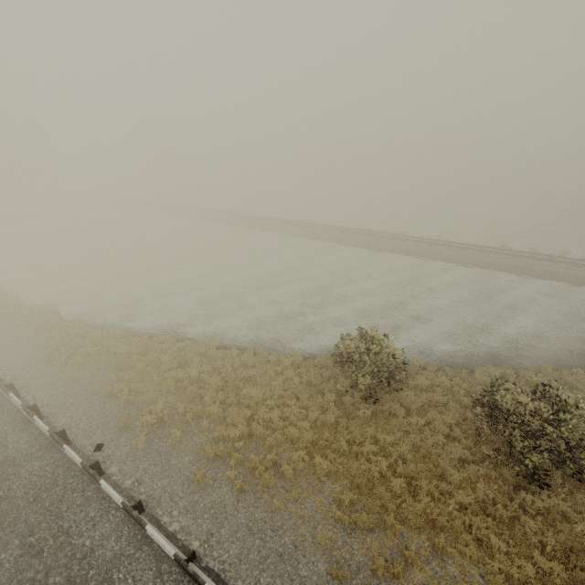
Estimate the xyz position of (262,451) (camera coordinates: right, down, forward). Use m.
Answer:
(-1.01, 5.39, 9.95)

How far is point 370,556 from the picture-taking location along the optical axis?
732cm

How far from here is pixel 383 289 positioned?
22766mm

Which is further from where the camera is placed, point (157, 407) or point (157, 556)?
point (157, 407)

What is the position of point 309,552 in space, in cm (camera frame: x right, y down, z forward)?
(43, 656, 738)

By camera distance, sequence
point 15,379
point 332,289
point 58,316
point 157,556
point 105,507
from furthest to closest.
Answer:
point 332,289
point 58,316
point 15,379
point 105,507
point 157,556

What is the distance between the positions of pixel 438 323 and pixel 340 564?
14.4m

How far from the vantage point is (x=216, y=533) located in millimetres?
7746

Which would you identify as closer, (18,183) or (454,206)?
(18,183)

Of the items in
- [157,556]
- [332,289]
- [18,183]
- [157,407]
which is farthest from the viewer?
[18,183]

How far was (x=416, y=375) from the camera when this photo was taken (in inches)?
529

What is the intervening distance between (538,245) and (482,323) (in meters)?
23.3

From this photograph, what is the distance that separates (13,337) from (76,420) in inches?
349

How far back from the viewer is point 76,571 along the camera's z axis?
6.85m

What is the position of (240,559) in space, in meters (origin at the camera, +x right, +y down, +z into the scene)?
(-1.28, 6.62, 7.24)

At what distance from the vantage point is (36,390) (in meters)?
12.4

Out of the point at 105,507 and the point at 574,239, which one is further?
the point at 574,239

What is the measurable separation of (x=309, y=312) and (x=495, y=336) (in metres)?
10.9

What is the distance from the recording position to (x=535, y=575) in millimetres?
7133

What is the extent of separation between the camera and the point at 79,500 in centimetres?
828

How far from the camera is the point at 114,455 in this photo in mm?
9727
